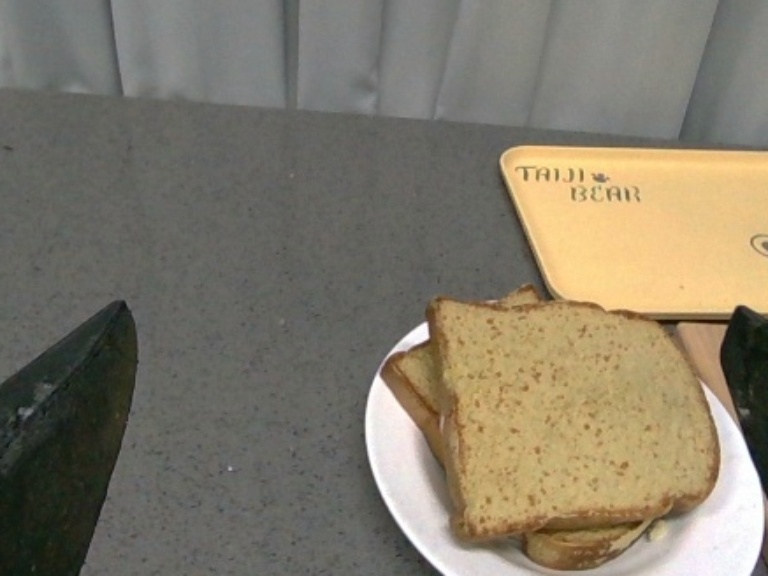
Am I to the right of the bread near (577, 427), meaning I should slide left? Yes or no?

no

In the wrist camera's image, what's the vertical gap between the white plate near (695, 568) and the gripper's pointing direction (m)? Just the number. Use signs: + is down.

0.238

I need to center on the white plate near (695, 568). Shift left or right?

right

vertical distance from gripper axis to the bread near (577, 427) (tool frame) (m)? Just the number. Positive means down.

0.198

